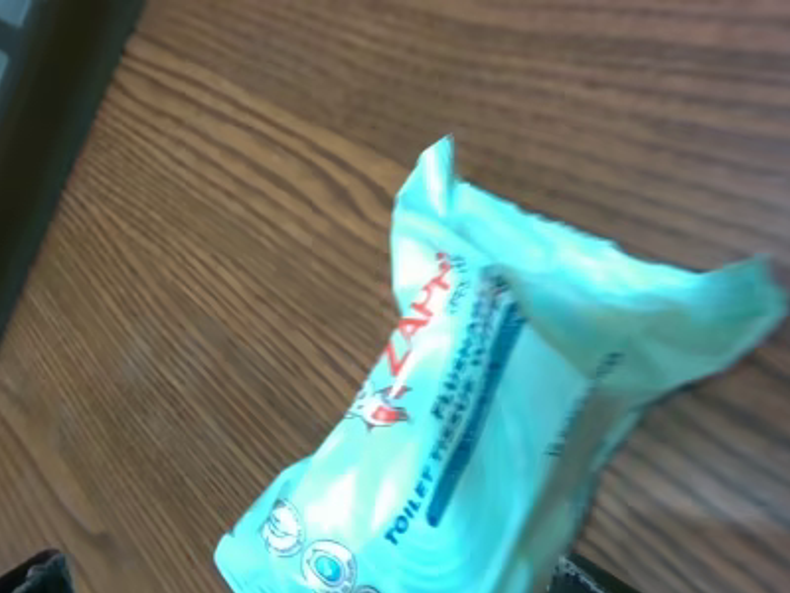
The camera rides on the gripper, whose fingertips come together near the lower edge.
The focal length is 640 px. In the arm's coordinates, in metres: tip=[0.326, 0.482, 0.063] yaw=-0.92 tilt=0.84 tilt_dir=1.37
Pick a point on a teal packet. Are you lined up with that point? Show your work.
Teal packet: at (388, 554)
Spot straight below the gripper: (424, 558)
Error right in the image ~ -0.009 m
Error up in the image ~ -0.001 m
Image right, in the arm's axes = (cos(yaw), sin(yaw)) = (cos(-0.92), sin(-0.92)) = (0.606, -0.796)
Image up, in the arm's axes = (-sin(yaw), cos(yaw)) = (0.796, 0.606)
Move = error right * image right + error up * image up = -0.009 * (0.606, -0.796) + (-0.001) * (0.796, 0.606) = (-0.006, 0.007) m
Goal = tip + move = (0.326, 0.482) + (-0.006, 0.007) = (0.320, 0.489) m
Length of the move = sqrt((-0.006)**2 + 0.007**2) = 0.009 m
Lined up (within 0.02 m)? 0.009 < 0.02, so yes
